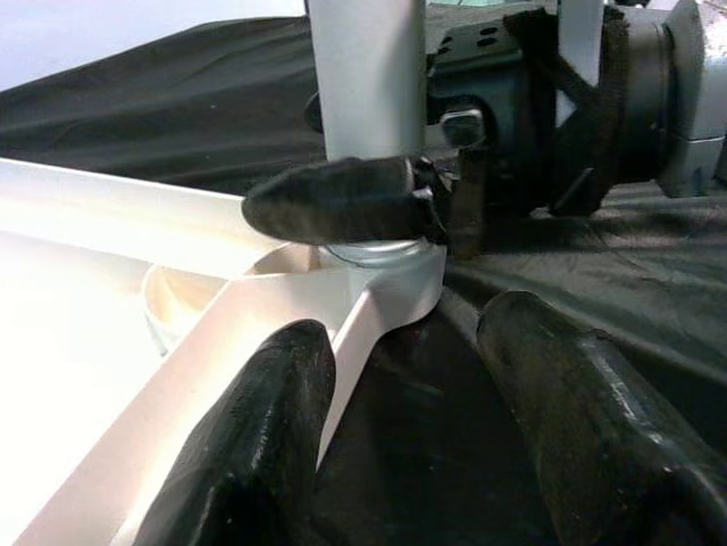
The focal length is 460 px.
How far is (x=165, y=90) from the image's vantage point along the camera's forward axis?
419 mm

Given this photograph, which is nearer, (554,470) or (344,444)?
(554,470)

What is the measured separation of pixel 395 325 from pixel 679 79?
129 mm

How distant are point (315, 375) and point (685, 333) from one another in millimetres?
176

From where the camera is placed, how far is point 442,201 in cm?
13.4

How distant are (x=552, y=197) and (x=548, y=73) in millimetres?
36

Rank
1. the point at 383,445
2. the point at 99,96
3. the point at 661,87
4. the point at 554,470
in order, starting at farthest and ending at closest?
the point at 99,96
the point at 383,445
the point at 661,87
the point at 554,470

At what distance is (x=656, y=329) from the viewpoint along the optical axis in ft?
0.628

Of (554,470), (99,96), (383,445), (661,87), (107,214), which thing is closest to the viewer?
(554,470)

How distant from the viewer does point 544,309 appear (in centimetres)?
8.8

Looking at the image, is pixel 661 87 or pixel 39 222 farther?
pixel 39 222

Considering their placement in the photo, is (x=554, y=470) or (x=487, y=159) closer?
(x=554, y=470)

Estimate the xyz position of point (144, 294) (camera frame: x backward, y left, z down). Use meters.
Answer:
(-0.185, 0.090, 0.008)

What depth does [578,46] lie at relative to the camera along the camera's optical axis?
0.118m

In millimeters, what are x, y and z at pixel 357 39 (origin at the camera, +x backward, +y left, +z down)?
(-136, 3, -69)

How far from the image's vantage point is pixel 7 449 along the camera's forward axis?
0.160 m

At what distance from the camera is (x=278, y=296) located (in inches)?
7.20

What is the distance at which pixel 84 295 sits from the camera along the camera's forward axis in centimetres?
21.1

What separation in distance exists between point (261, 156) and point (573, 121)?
0.228 m

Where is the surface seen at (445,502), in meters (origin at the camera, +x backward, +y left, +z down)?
(-0.148, -0.025, 0.073)

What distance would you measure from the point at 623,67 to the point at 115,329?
20.7 centimetres

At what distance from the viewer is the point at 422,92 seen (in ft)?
0.491
